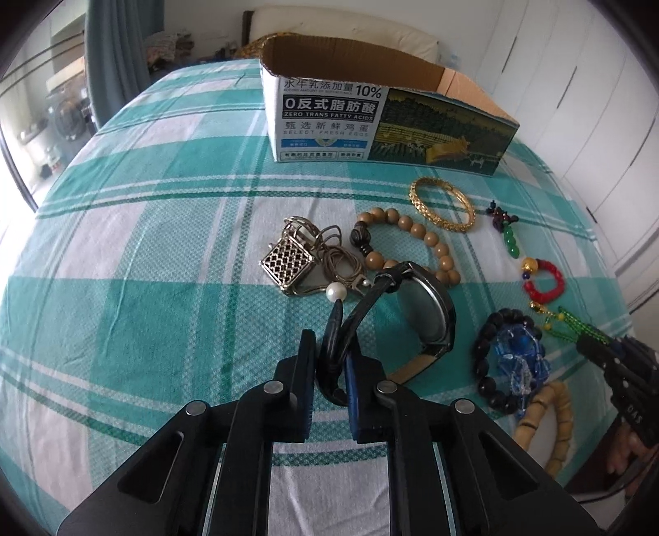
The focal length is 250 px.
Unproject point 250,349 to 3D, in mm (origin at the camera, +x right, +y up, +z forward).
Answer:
(-40, -39, 124)

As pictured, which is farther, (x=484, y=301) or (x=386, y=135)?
(x=386, y=135)

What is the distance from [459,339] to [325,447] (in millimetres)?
102

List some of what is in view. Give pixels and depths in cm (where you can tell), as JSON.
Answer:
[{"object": "black wristwatch", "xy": [428, 309], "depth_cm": 11.8}, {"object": "pearl", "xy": [336, 293]}, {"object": "open cardboard box", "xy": [371, 120], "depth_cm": 18.5}]

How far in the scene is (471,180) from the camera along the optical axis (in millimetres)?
248

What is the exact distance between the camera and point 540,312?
16.1 cm

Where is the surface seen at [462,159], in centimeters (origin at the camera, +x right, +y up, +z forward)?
(15.3, 12.8, 23.9)

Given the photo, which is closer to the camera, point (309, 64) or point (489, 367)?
point (489, 367)

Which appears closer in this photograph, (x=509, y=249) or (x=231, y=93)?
(x=509, y=249)

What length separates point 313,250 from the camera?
0.147m

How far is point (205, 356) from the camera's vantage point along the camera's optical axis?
11.7cm

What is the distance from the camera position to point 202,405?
67 millimetres

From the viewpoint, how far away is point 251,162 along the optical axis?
205 millimetres

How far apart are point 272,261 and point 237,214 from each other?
55 millimetres

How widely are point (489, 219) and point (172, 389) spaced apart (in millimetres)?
291

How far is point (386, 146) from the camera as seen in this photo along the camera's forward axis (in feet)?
0.696

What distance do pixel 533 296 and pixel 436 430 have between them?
0.176m

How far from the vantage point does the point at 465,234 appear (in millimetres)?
195
